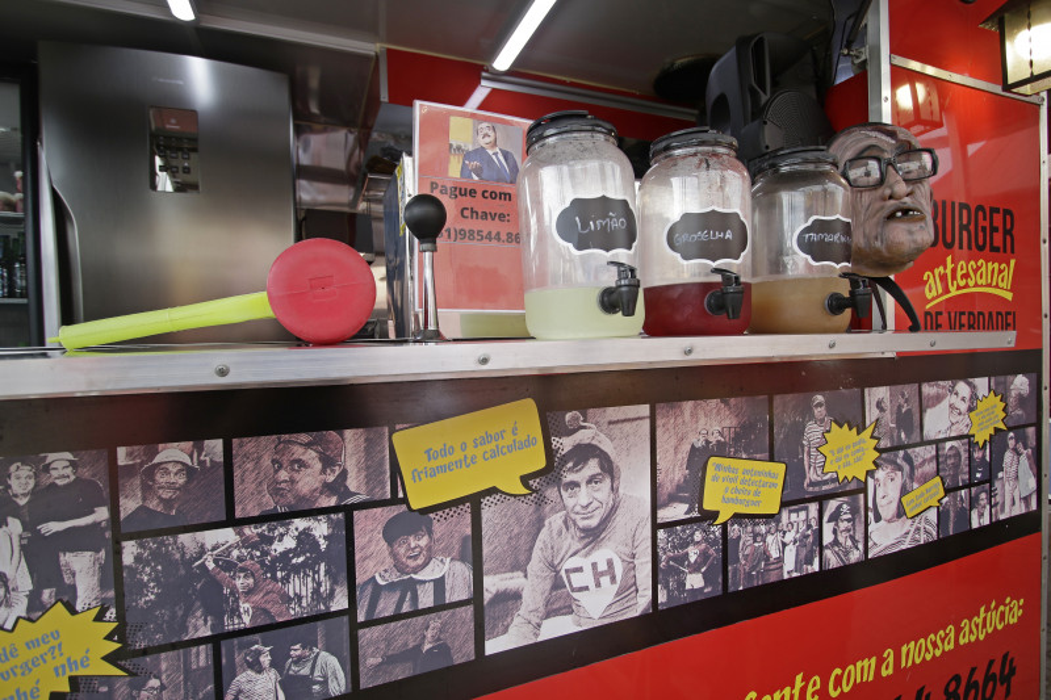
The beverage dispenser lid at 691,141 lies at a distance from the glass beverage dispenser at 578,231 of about 10.3 inches.
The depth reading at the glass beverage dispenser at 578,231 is 32.5 inches.
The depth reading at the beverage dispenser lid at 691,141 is 37.3 inches.
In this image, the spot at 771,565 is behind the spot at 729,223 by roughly 18.4 inches.
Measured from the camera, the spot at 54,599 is 34.9 inches away.
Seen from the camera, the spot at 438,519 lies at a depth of 42.3 inches.
